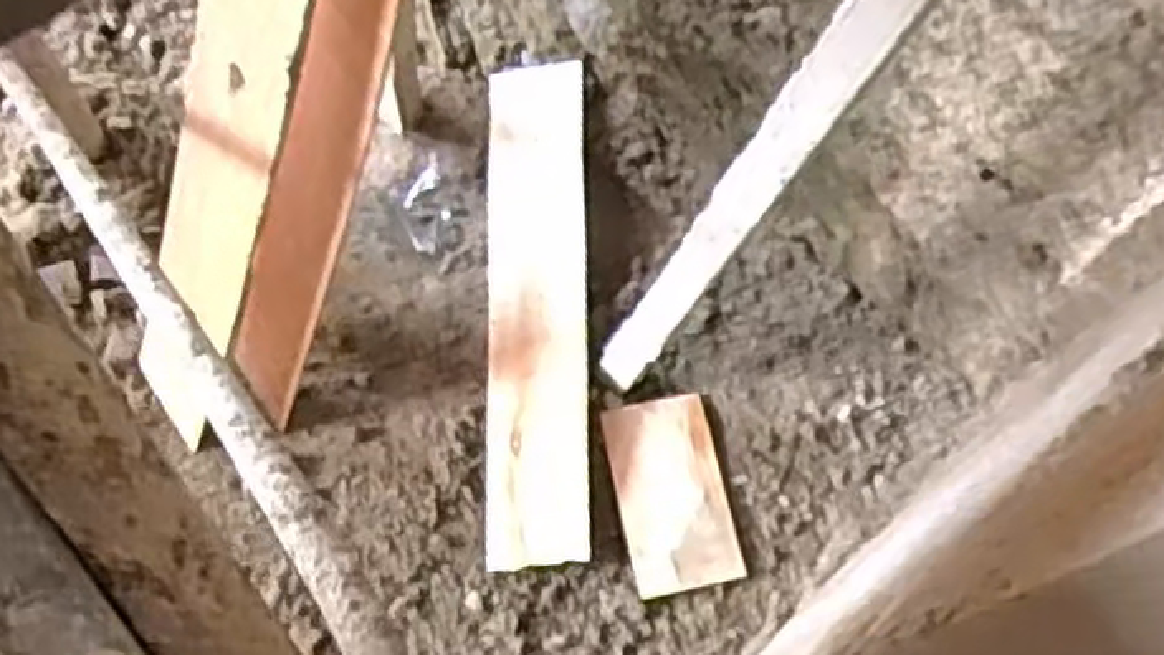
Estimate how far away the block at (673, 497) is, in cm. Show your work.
Endpoints: (650, 400), (693, 589)
True size ≈ 18.4 cm
Size in the image = √((693 - 650)² + (589 - 400)²) = 194 px
Focal length ≈ 1220 px
Distance from the camera = focal length × true size / size in the image = 1220 × 18.4 / 194 = 115.7 cm
